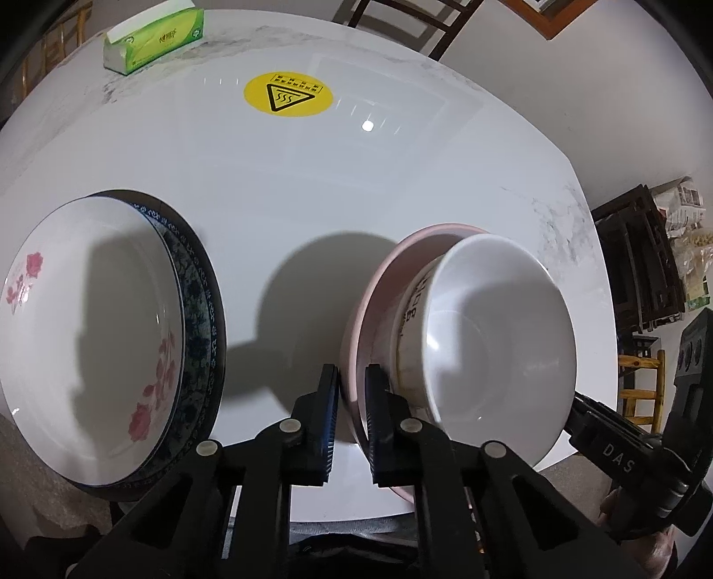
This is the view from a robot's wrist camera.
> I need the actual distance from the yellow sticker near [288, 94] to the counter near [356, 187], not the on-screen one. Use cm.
14.2
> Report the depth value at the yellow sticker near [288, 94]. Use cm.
22.2
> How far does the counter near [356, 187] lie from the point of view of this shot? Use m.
0.218
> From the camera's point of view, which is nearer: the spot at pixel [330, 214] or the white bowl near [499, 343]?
white bowl near [499, 343]
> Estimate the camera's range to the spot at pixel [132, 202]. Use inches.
4.8
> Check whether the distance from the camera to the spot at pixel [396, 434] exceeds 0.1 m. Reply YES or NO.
NO
